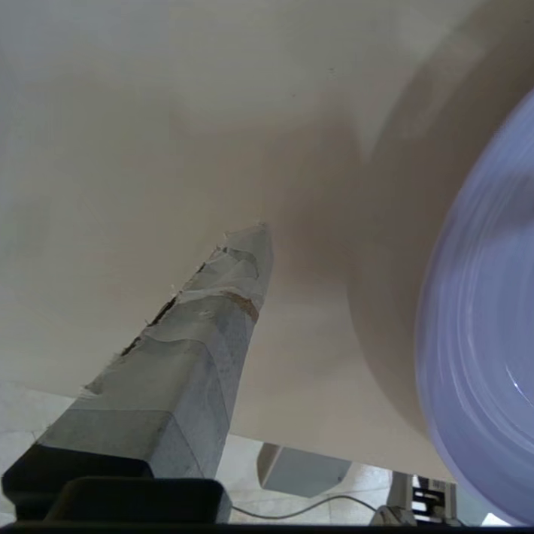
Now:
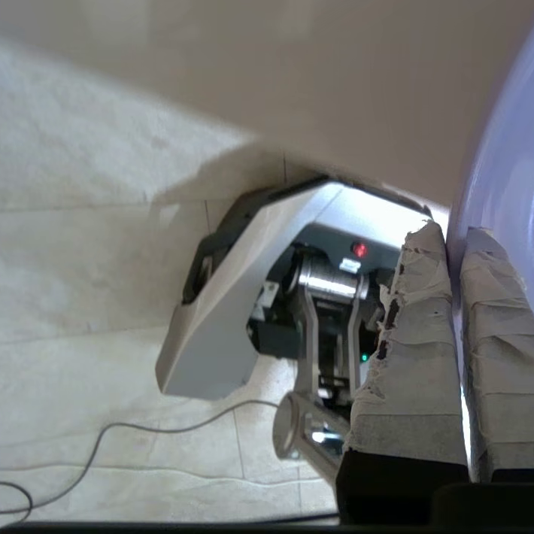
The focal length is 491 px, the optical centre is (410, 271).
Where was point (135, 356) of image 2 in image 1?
[242, 440]
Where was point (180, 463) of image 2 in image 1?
out of view
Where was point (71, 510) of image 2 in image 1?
out of view
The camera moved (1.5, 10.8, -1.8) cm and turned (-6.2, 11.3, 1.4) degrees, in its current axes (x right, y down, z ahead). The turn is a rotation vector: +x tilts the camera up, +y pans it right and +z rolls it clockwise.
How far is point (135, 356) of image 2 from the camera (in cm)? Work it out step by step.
In image 1: (242, 440)
Lens distortion: small
With the camera's turn undone = (242, 440) rotated by (6.2, -11.3, -1.4) degrees = (136, 400)
Disparity in y = 400 - 356 = 44 px
Pixels from centre = 400 - 271 = 129 px
Depth = (focal length × move down - pixels from centre × move ahead) / disparity = (491 × 10.8 - 129 × (-1.8)) / 44 = (5302.8 - (-232.2)) / 44 = 5535 / 44 = 125.8 cm
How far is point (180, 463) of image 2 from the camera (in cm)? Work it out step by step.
In image 1: out of view, so can't triangulate
Depth by eye ≈ 148.9 cm
